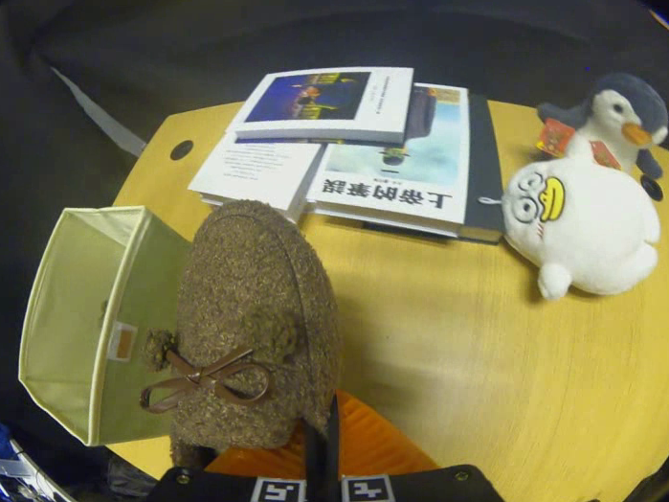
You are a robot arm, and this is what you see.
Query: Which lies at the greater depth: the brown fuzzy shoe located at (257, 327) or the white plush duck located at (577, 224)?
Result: The white plush duck.
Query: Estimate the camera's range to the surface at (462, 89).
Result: 37.5 cm.
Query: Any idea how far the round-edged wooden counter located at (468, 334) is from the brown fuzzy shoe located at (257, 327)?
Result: 27.7 cm.
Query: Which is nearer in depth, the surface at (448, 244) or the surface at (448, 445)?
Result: The surface at (448, 445).
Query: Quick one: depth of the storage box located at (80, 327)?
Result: 33.1 cm.
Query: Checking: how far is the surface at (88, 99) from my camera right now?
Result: 65.1 cm.
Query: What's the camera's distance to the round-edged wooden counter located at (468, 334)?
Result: 30.9 cm.
